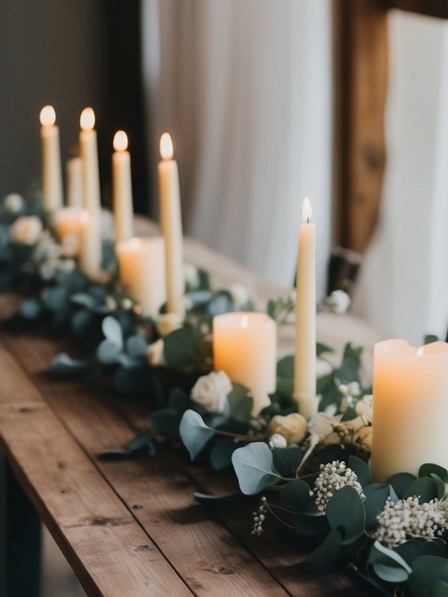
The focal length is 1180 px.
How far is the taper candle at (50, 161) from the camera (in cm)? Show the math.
Edges: (48, 105), (53, 214)
Physical span: about 23.7 cm
Apparent span = sqrt((53 - 48)^2 + (214 - 105)^2) = 109 px
Distance = focal length * physical span / apparent span = 1180 * 23.7 / 109 = 256.6 cm
